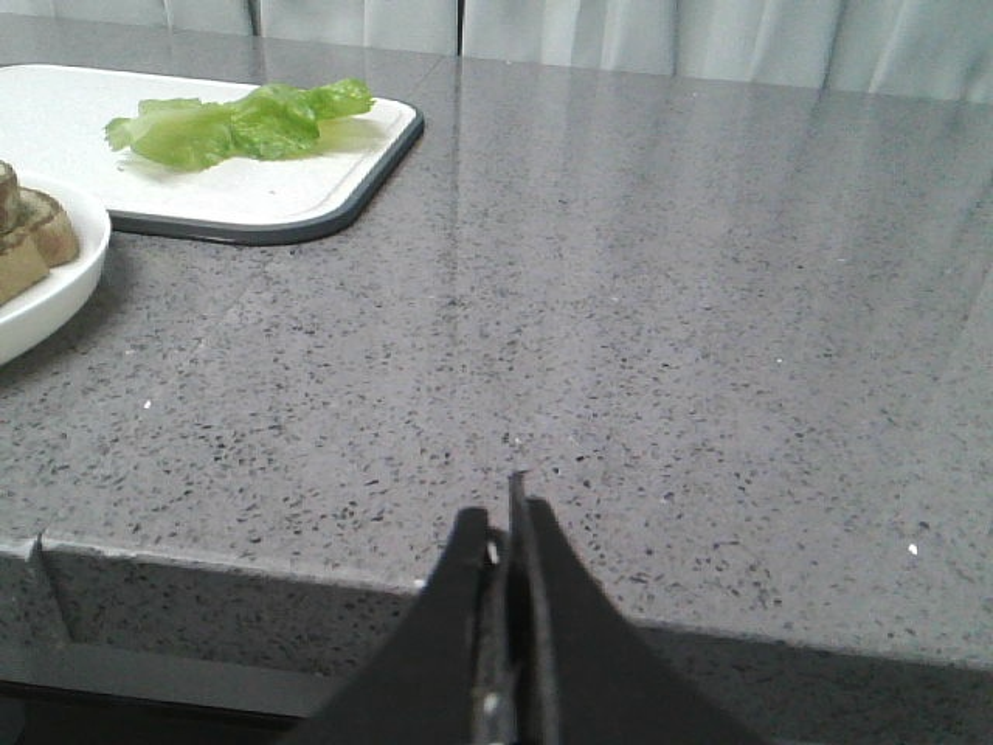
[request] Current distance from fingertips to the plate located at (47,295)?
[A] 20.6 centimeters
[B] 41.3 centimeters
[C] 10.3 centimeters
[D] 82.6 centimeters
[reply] [A] 20.6 centimeters
